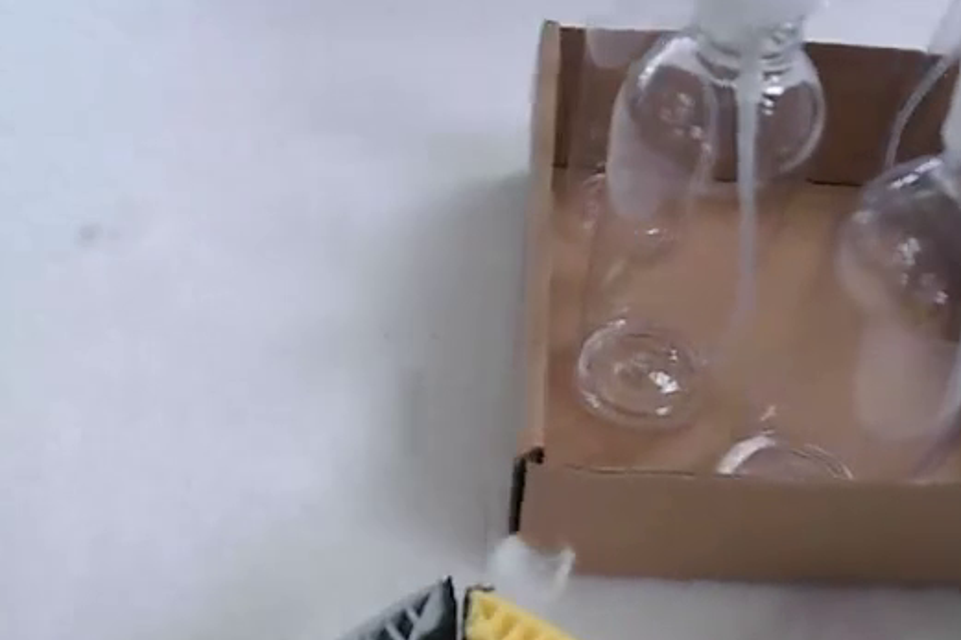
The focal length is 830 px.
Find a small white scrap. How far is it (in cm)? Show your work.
Pixel: (526, 567)
Edge pixels: (487, 562), (568, 583)
Size in pixels = √((568 - 487)² + (583 - 562)²) = 84 px
Actual size ≈ 2.5 cm
Depth = focal length · actual size / size in pixels = 830 · 2.5 / 84 = 24.7 cm
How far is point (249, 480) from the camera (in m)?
0.27
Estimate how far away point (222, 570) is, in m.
0.25
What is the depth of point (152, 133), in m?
0.35
